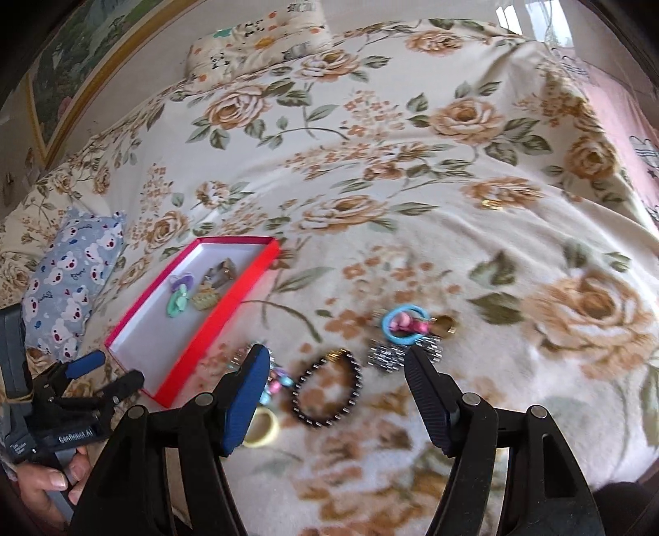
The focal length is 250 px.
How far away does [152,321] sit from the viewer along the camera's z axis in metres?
0.34

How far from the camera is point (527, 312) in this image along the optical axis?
0.18 metres

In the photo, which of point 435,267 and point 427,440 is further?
point 435,267

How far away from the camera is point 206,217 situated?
0.58 m

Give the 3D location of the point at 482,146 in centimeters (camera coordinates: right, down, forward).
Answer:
(33.8, -31.0, 44.8)

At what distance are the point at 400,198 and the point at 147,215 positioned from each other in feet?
2.36

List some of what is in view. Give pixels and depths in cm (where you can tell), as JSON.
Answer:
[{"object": "silver link band", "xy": [391, 356]}, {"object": "yellow ring", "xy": [264, 431]}, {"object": "flowered bedspread", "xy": [371, 165], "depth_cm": 50.2}, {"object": "black bead bracelet", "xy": [328, 389]}, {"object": "blue hair tie", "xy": [402, 327]}]

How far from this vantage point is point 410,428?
0.14 metres

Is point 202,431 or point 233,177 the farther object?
point 233,177

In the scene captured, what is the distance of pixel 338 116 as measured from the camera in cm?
51.4

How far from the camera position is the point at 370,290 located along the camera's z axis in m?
0.27

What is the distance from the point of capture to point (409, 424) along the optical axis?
14.8cm

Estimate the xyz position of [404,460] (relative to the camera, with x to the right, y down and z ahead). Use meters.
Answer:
(0.045, 0.114, 0.129)

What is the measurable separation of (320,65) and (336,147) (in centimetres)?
24.0

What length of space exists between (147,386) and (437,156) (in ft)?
2.16

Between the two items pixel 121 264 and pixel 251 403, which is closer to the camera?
pixel 251 403

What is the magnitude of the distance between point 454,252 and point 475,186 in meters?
0.19

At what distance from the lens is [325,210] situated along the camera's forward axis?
1.380ft
